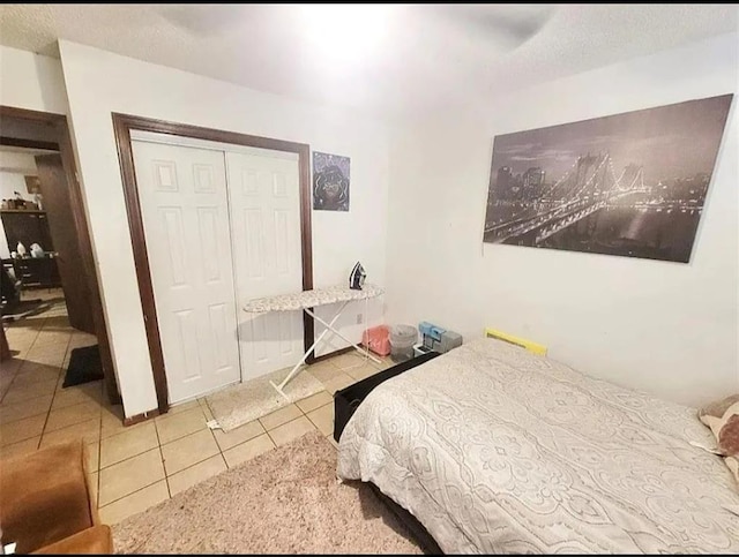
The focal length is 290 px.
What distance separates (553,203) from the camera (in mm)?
1908

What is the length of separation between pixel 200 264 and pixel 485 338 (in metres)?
2.17

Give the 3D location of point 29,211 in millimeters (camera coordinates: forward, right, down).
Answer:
(4742, -5478, -1079)

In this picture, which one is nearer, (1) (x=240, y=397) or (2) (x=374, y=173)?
(1) (x=240, y=397)

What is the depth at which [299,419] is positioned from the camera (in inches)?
84.1

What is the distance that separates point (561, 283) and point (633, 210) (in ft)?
1.80

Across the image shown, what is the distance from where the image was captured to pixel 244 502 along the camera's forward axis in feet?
3.00

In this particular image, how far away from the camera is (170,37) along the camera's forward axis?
1403 mm

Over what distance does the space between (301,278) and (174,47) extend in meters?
1.70

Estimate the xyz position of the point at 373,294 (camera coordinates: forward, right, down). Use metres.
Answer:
(2.68, 0.04, 0.15)

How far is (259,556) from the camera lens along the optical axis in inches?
17.3

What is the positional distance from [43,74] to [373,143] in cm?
220

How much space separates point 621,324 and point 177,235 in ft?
9.48

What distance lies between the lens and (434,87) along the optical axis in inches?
73.1

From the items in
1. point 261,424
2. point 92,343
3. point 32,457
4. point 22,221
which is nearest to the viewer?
point 32,457

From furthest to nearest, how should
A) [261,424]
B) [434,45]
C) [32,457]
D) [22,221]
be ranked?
[22,221] > [261,424] > [32,457] > [434,45]

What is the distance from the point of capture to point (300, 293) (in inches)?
100

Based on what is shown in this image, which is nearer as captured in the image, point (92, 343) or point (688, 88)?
point (688, 88)

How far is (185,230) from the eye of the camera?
2.06 meters

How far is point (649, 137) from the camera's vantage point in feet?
5.09

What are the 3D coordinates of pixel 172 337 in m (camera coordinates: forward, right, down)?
(2.13, -1.43, 0.43)

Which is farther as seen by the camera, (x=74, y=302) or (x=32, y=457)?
(x=74, y=302)

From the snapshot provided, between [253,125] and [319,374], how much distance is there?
2.14m
